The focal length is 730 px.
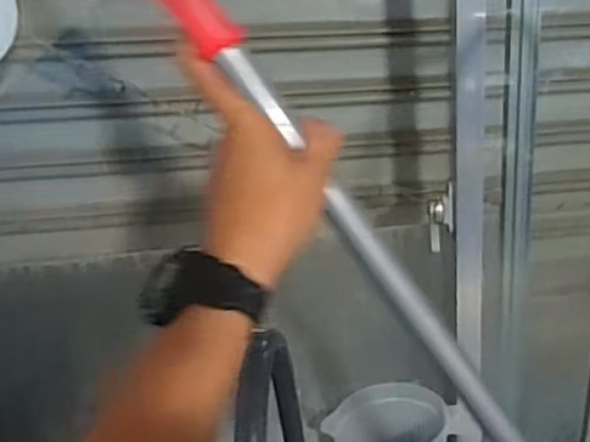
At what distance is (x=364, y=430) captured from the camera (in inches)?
38.46

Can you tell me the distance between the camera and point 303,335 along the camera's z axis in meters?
0.929

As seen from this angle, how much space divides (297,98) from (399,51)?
152 millimetres

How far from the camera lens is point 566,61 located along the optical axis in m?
0.964

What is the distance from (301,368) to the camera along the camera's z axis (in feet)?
3.151

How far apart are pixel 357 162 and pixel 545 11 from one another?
0.332 meters

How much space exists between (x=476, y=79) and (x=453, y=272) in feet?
0.780

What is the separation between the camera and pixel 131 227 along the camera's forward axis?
1.016 meters

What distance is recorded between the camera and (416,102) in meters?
0.988

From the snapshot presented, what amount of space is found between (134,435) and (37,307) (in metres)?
0.565

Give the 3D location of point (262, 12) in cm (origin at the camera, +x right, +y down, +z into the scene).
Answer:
(-3.5, -26.2, 94.8)

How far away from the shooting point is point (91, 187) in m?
1.054

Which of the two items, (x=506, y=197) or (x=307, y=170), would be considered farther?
(x=506, y=197)

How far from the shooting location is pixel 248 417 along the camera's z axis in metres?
0.529

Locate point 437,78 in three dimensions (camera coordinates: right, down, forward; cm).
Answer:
(18.9, -18.8, 94.2)

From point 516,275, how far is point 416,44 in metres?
0.326

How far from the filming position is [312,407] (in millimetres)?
983

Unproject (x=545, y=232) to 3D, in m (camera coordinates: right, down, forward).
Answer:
(0.323, 0.015, 0.899)

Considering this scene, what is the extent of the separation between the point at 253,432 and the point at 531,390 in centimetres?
54.3
